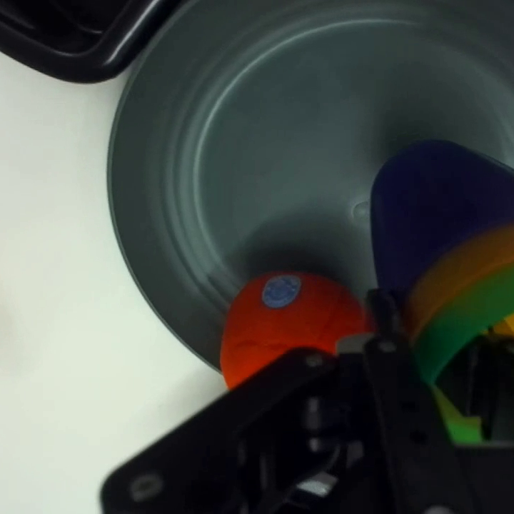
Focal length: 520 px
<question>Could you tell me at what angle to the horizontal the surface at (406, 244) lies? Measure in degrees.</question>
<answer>81°</answer>
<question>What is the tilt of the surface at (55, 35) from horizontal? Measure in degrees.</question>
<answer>74°</answer>
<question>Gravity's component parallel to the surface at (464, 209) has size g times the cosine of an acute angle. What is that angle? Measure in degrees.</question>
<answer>3°</answer>
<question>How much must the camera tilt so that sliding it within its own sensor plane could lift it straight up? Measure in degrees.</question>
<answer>54°</answer>
